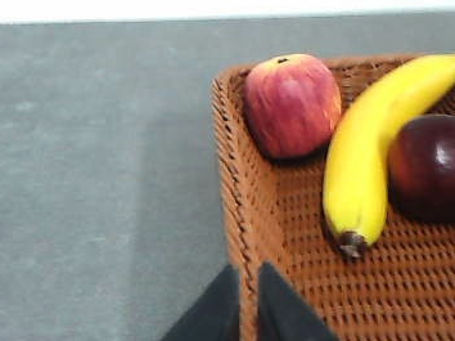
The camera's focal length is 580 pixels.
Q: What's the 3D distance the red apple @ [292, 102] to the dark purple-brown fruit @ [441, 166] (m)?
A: 0.107 m.
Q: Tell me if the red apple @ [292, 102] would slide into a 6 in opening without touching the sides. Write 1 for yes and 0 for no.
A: 1
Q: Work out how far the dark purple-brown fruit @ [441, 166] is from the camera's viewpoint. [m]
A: 0.345 m.
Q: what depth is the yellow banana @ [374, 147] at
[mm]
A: 380 mm.
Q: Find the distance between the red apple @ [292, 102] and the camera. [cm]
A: 39.6 cm.
